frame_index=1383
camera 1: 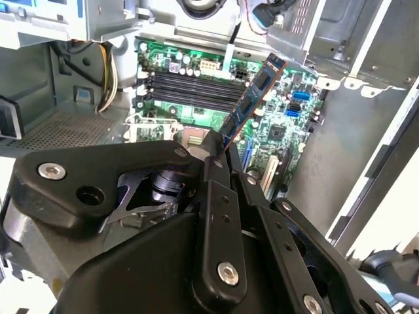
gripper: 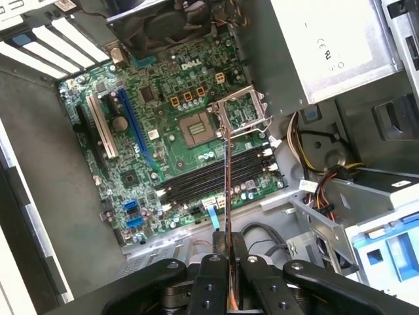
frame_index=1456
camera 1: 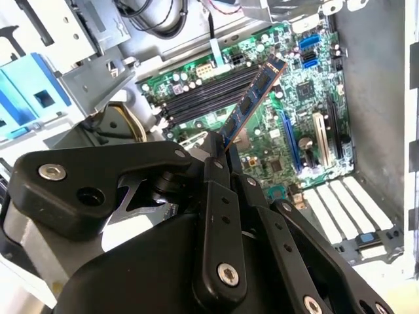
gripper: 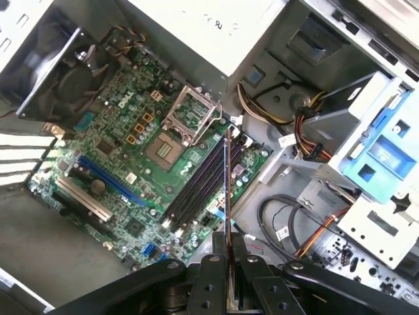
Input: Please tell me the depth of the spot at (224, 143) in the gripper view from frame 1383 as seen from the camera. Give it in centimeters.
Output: Approximately 35.3 cm.
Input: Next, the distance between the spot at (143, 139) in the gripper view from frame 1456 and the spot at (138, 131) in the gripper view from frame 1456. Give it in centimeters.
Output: About 1.3 cm, straight-line.
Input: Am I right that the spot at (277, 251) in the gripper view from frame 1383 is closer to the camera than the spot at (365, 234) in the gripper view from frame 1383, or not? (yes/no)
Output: No
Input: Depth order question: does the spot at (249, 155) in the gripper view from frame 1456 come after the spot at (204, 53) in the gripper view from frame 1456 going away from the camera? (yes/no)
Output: Yes
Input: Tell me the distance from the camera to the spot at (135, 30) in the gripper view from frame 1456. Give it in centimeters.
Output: I'd estimate 28.4 cm.
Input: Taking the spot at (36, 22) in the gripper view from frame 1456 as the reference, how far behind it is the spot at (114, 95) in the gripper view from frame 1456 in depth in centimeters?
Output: About 15.9 cm.
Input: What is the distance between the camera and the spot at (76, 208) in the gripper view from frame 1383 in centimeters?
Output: I'd say 30.0 cm.
